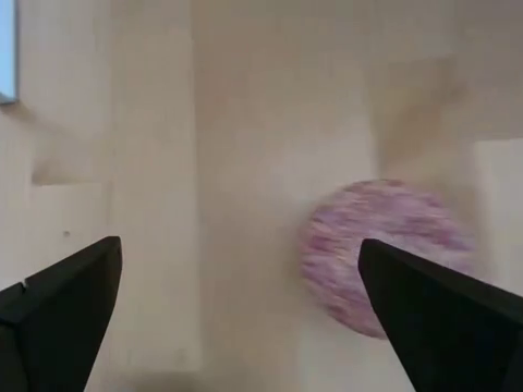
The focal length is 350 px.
Is the pink holder located at (341,253) at a distance of less than 8 cm from the tips of the gripper fingers?
Answer: Yes.
